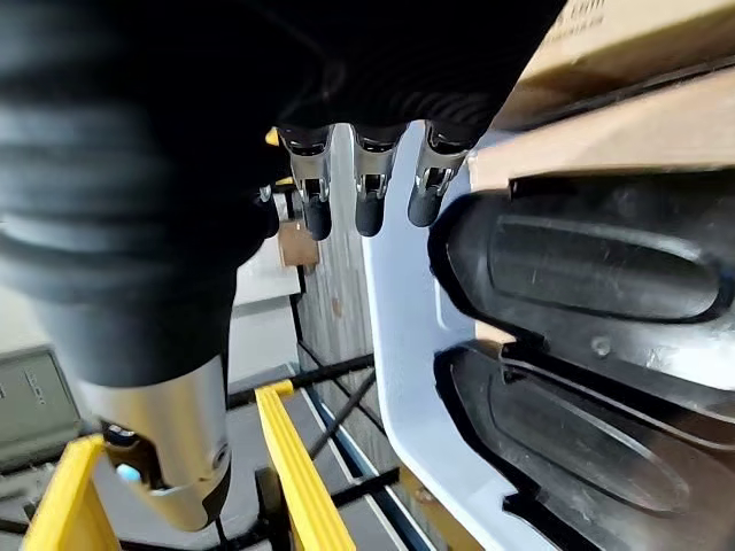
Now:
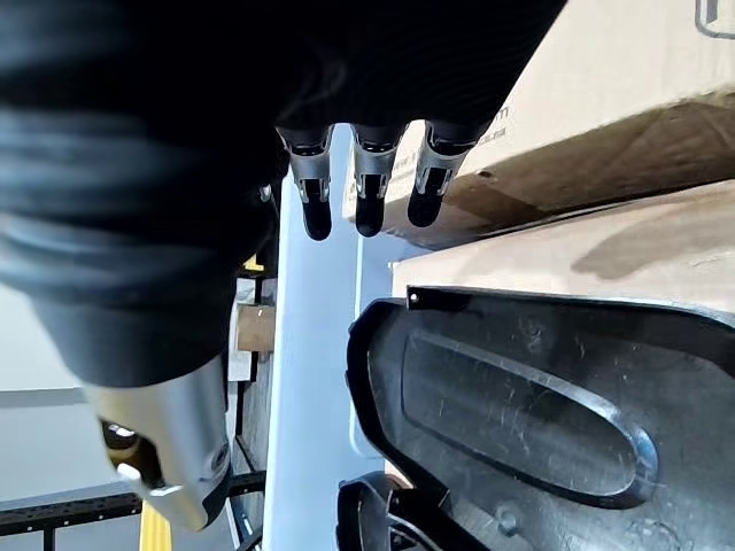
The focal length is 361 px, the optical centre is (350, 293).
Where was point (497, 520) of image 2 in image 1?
[593, 350]
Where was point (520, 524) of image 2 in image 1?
[614, 348]
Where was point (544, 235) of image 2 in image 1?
[637, 110]
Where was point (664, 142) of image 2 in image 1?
out of view
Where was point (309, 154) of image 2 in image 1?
on the gripper
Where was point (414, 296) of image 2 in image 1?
[515, 187]
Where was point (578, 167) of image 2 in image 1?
[673, 42]
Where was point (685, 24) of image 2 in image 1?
out of view
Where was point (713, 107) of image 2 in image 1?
out of view
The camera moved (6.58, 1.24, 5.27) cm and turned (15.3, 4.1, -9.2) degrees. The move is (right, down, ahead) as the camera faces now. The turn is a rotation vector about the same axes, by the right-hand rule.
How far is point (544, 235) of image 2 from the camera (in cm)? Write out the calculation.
Match in image 1: (637, 110)
Lens distortion: small
With the camera's turn undone = (637, 110) rotated by (-15.3, -4.1, 9.2) degrees = (593, 264)
Disparity in x = 593 - 544 = 49 px
Pixels from centre = 593 - 350 = 243 px
Depth = (focal length * move right - pixels from centre * move ahead) / disparity = (361 * 6.58 - 243 * 5.27) / 49 = (2375.38 - 1280.61) / 49 = 1094.77 / 49 = 22.3 cm
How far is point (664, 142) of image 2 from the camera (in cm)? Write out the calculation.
Match in image 1: out of view, so can't triangulate
Depth by eye ≈ 15.8 cm
